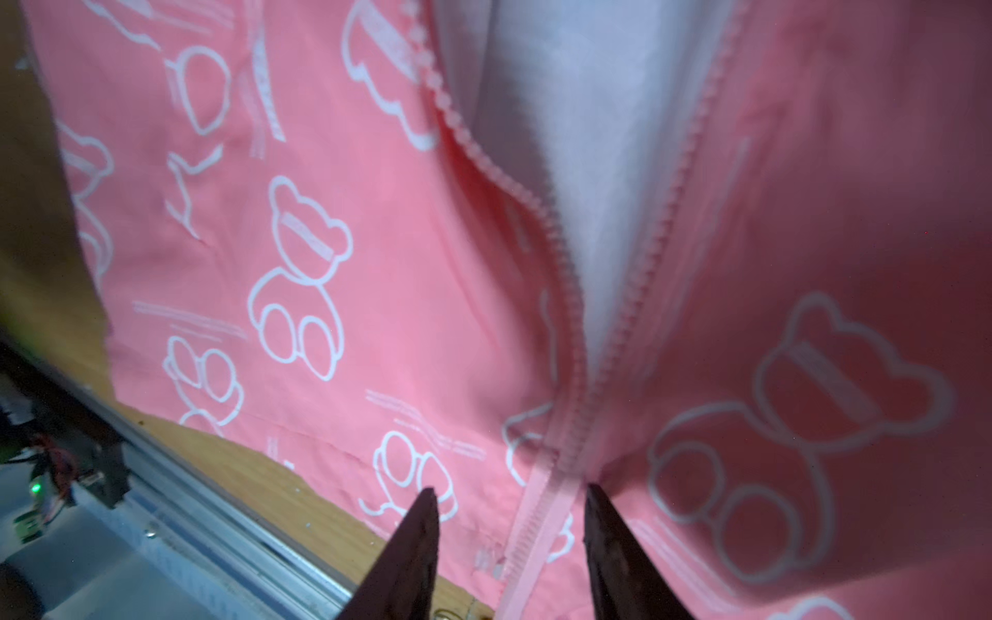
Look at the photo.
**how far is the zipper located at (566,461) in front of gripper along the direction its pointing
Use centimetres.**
Along the tool axis, the zipper located at (566,461) sits beyond the tool tip by 0.9 cm.

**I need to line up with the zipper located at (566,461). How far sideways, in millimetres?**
To be in line with the zipper located at (566,461), the fingertips should slide 19 mm right.

